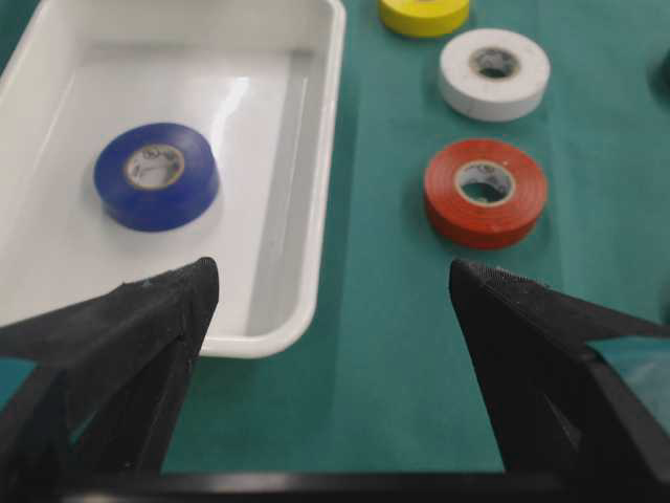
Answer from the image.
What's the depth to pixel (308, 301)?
Around 0.339 m

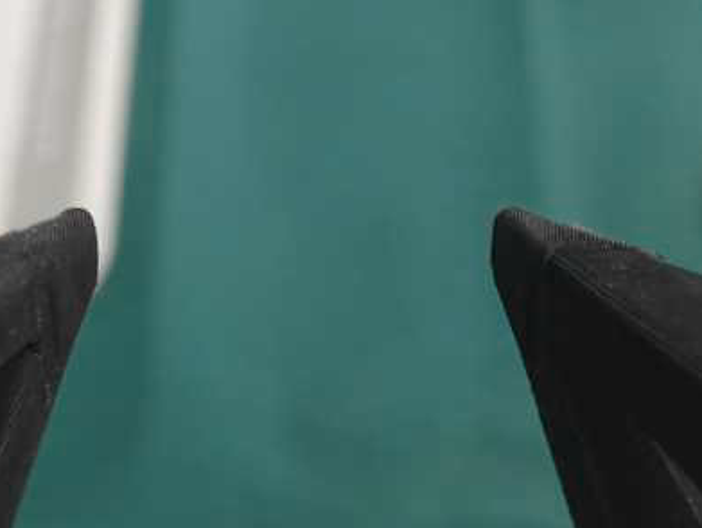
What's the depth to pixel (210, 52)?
Around 0.411 m

